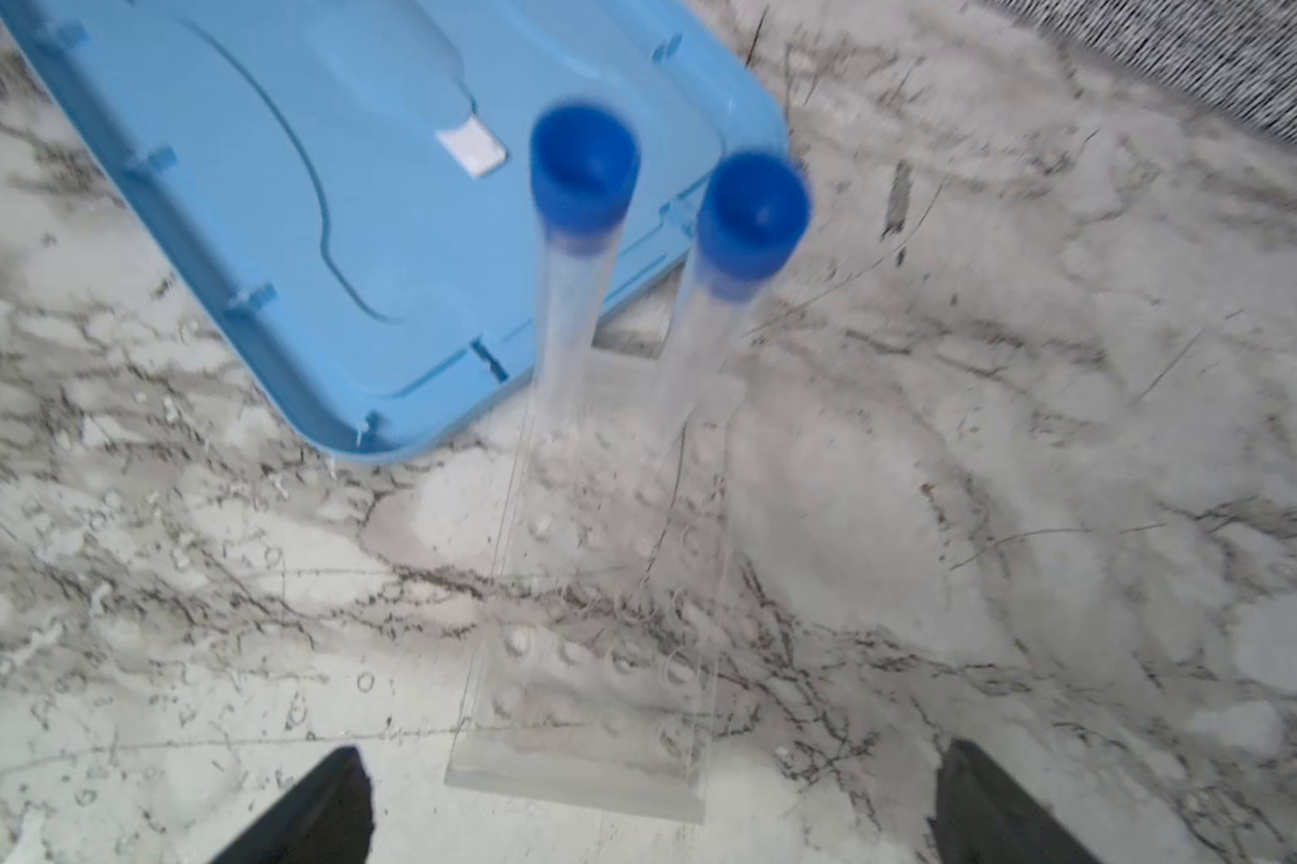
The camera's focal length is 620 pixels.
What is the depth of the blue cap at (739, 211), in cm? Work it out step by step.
Real span ~ 1.4 cm
Opposite edges: (706, 194), (798, 241)
Span in pixels = sqrt((798 - 706)**2 + (241 - 194)**2) = 103 px
Distance from the camera = focal length * real span / span in pixels = 620 * 1.4 / 103 = 8.4 cm
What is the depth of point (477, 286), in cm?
25.2
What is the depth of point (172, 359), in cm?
23.5
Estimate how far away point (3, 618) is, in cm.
20.2
